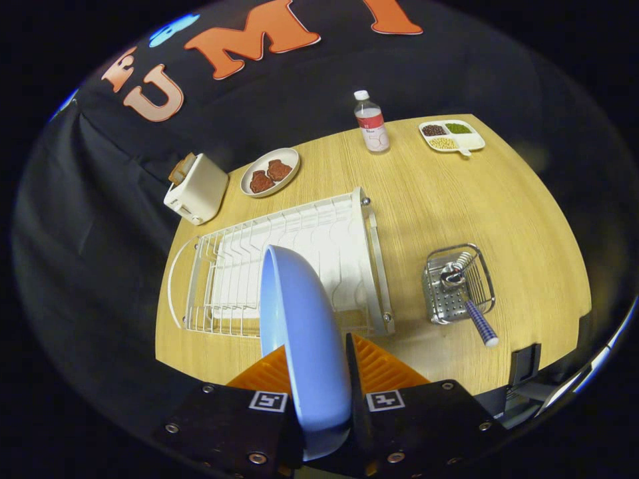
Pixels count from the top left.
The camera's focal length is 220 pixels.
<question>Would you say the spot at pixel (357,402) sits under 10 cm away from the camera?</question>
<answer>Yes</answer>
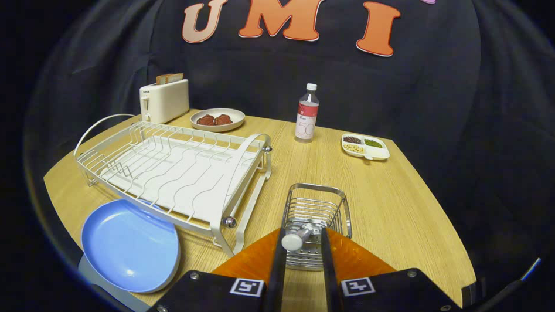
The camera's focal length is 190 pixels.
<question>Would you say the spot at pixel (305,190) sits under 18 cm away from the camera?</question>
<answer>No</answer>
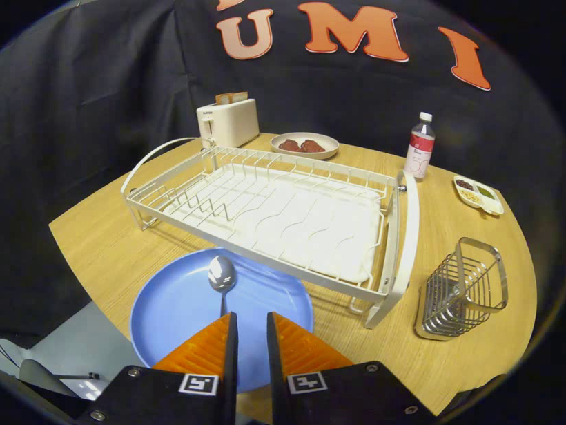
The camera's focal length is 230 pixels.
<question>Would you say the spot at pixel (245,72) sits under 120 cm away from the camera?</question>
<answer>Yes</answer>
